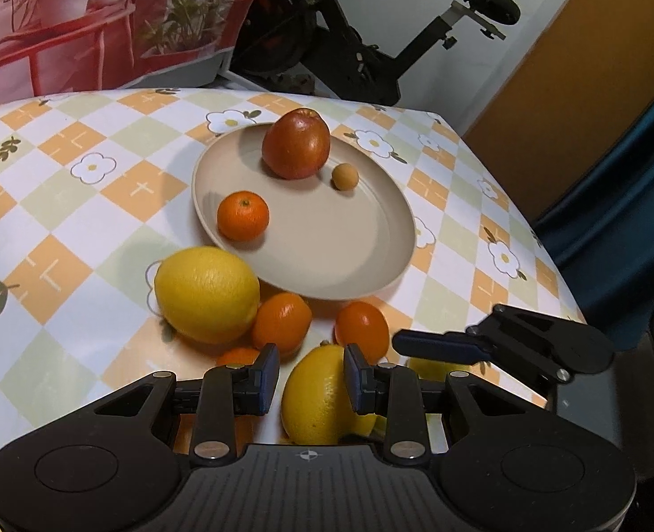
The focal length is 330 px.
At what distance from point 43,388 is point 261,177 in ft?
0.796

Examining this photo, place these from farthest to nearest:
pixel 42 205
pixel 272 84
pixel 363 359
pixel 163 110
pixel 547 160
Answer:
1. pixel 272 84
2. pixel 547 160
3. pixel 163 110
4. pixel 42 205
5. pixel 363 359

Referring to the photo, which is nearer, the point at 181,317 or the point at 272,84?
the point at 181,317

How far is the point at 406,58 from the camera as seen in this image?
3.120ft

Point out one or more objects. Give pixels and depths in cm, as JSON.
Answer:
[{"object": "plate", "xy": [316, 257], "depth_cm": 26.6}, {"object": "bench", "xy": [72, 222], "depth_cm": 19.9}]

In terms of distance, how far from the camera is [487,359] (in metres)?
0.165

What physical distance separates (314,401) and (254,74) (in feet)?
4.563

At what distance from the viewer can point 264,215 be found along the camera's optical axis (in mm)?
238

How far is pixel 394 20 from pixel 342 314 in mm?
1366

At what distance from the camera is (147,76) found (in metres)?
0.778

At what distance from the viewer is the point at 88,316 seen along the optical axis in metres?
0.172

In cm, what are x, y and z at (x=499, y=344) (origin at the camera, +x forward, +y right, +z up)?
(16.3, 9.6, -4.2)

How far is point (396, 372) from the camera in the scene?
0.103 meters

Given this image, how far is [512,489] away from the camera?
44 millimetres

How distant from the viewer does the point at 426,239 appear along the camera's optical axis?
13.34 inches

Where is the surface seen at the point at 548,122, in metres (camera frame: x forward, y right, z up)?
(0.642, 0.559, 0.360)

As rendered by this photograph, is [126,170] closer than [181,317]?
No

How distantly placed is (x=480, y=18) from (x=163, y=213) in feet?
3.611
